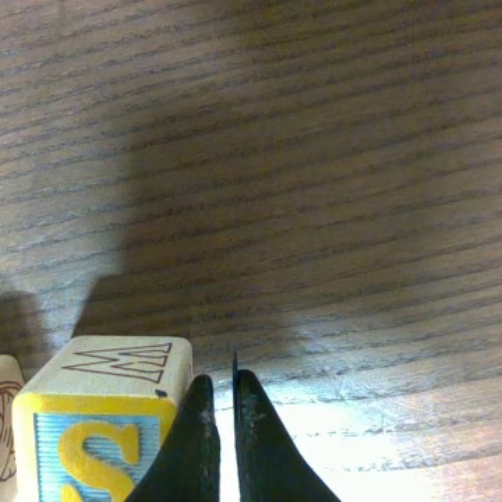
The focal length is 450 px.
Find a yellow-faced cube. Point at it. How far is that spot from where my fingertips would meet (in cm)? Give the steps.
Where the fingertips would meet: at (213, 415), depth ≈ 9.5 cm
Yellow-faced cube: at (94, 410), depth ≈ 7.8 cm
Forward = object depth − fingertip depth = 7.8 − 9.5 = -1.7 cm
Right of the fingertips ≈ -2.1 cm
Down from the fingertips ≈ -0.7 cm
Total distance = √(forward² + right² + down²) = √((-1.7)² + (-2.1)² + (-0.7)²) = 2.8 cm
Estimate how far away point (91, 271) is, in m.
0.106
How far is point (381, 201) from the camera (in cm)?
10.2
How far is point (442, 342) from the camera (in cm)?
10.6
